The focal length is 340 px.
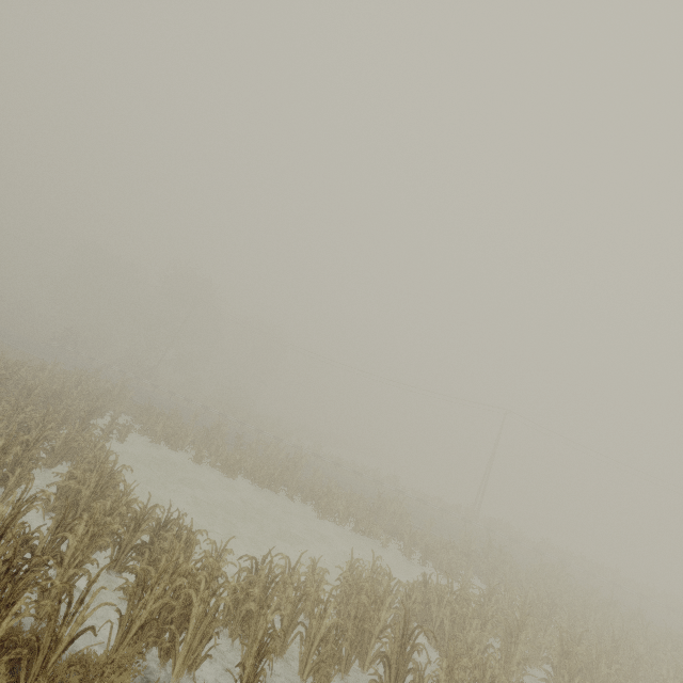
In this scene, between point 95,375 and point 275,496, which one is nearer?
point 275,496

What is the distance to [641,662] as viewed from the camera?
11211 millimetres

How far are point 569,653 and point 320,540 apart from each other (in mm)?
9926

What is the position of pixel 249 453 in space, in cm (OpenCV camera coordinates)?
(-560, 676, 2070)

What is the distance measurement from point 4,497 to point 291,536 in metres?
10.4

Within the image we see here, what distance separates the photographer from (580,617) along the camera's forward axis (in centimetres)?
1474

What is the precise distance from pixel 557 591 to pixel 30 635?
20326 mm

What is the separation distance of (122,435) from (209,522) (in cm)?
693

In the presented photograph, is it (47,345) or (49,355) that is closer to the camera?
(49,355)

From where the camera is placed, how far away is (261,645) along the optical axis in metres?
5.43

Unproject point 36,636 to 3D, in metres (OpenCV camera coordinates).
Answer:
(-3.95, 3.82, 4.43)

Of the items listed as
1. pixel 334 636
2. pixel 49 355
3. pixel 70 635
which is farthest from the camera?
pixel 49 355

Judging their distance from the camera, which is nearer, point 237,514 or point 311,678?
point 311,678

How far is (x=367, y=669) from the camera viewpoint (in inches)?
306

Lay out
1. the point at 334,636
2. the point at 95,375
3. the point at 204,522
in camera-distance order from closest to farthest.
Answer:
the point at 334,636 < the point at 204,522 < the point at 95,375

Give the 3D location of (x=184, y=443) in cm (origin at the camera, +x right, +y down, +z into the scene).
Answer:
(-905, 586, 1962)

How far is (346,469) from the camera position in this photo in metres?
31.1

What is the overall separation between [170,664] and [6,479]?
6905 mm

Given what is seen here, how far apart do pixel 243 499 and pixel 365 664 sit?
1165cm

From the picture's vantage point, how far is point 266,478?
1848cm

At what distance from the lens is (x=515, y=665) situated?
29.2 ft
